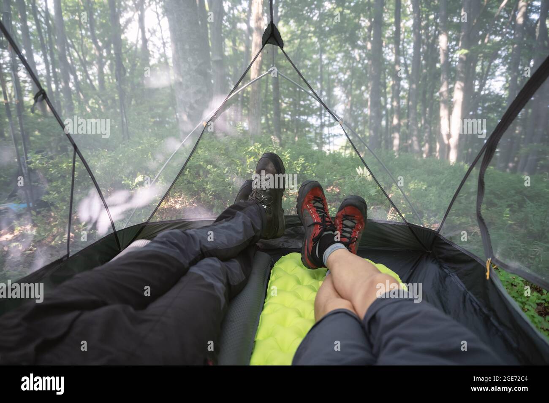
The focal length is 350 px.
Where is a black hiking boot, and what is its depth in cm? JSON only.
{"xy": [270, 193], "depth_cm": 119.7}
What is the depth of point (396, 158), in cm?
109.7
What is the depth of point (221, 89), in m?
1.15
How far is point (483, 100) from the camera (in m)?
0.85
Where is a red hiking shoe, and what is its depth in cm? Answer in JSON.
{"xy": [313, 222], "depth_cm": 109.7}
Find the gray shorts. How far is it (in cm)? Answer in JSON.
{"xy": [392, 337], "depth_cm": 57.3}
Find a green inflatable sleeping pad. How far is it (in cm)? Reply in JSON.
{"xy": [289, 310], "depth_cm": 86.0}
